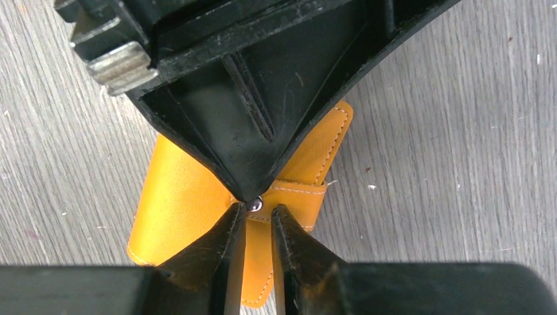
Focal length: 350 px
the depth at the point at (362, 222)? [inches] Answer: 6.8
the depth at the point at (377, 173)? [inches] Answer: 6.6
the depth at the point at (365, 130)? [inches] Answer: 6.4
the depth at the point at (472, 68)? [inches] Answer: 6.2
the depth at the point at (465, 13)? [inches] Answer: 6.0
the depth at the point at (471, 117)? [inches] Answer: 6.4
